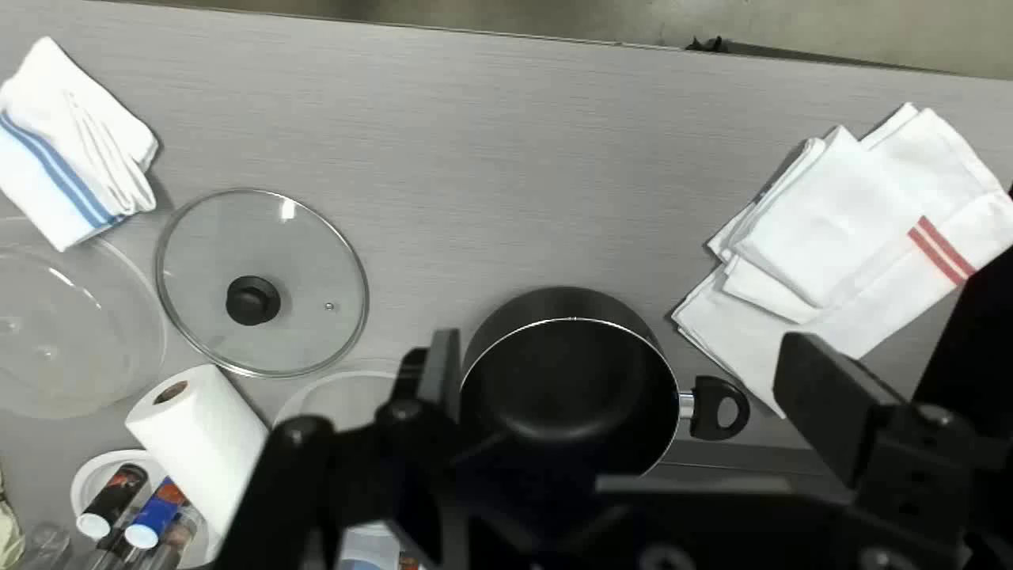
Check whether the width of the lid at column 258, row 267 is under 15 cm. Reply YES or NO.
NO
What is the distance between the lid at column 258, row 267 and the dark knob at column 251, row 298, measured point to point (cm)?
6.0
Can you tell how far the pot handle is from the camera (cm)?
61.8
